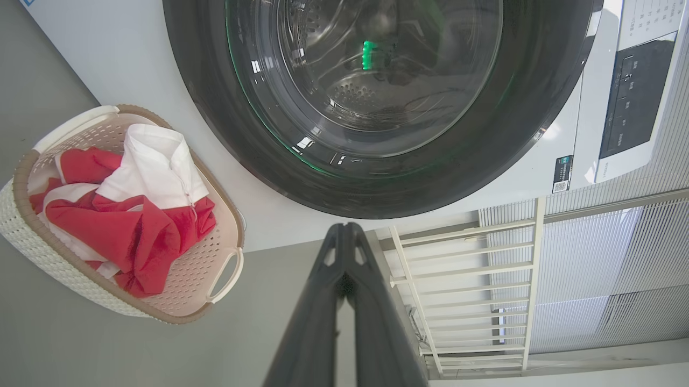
At what distance from the camera does the spot at pixel [89, 158] appear? Answer in a sentence.
From the viewpoint of this photo, the spot at pixel [89, 158] is 339 mm away.

Determine whether the spot at pixel [81, 105] or the spot at pixel [151, 233] is closer to the camera. Answer in a sentence.
Comparing how far the spot at pixel [81, 105] and the spot at pixel [151, 233] are from the camera, the nearer is the spot at pixel [151, 233].

Depth reading at the spot at pixel [391, 206]? Answer in a sentence.
From the viewpoint of this photo, the spot at pixel [391, 206] is 407 mm away.

Depth of the spot at pixel [92, 213] from the viewer? Answer in a sentence.
Along the camera's viewing axis, the spot at pixel [92, 213] is 294 mm out.

Calculate the distance from the spot at pixel [89, 158] to the spot at pixel [81, 105]. Answer in a sentence.
The segment joining the spot at pixel [89, 158] and the spot at pixel [81, 105] has a length of 131 mm.

How far back from the lens is the spot at pixel [321, 159]? Answer in a sentence.
The spot at pixel [321, 159] lies at roughly 399 mm from the camera.

How far does the camera sit from the spot at pixel [206, 101]? Answer in a sentence.
The camera is separated from the spot at pixel [206, 101] by 349 mm.

What is the distance between the spot at pixel [206, 101] and the spot at pixel [92, 213], measured point to point? Answer in a sentence.
The distance of the spot at pixel [206, 101] from the spot at pixel [92, 213] is about 189 mm.

